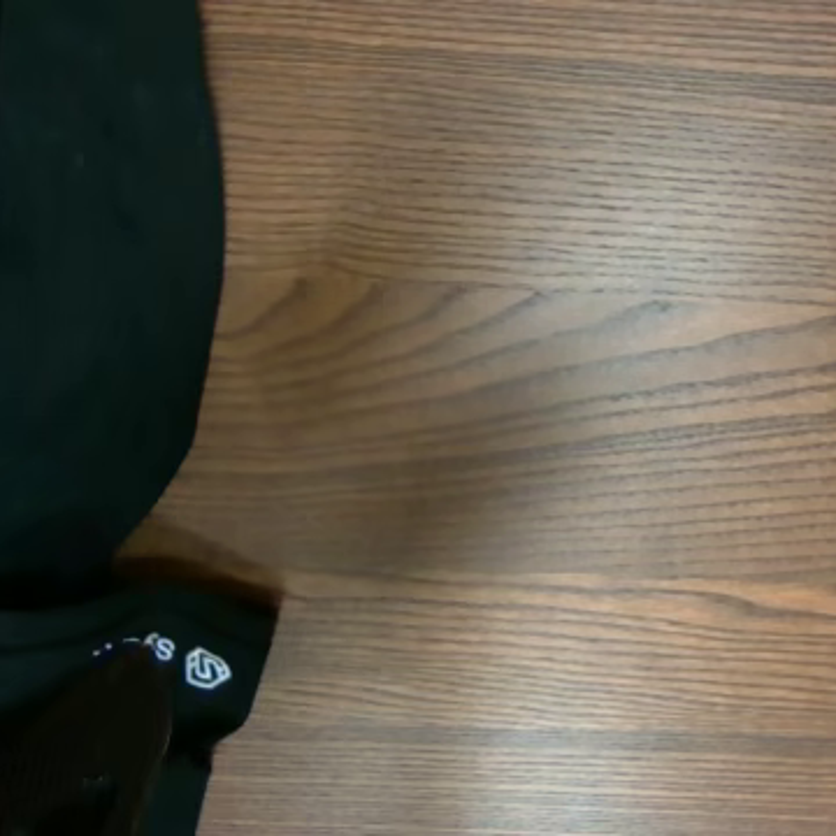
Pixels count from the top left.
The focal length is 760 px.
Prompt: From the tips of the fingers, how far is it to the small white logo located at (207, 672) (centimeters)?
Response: 26.2 centimetres.

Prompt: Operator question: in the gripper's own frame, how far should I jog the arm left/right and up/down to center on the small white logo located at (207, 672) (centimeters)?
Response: Left: 13.4 centimetres; down: 15.8 centimetres.

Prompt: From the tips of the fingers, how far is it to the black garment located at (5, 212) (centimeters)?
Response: 29.3 centimetres.

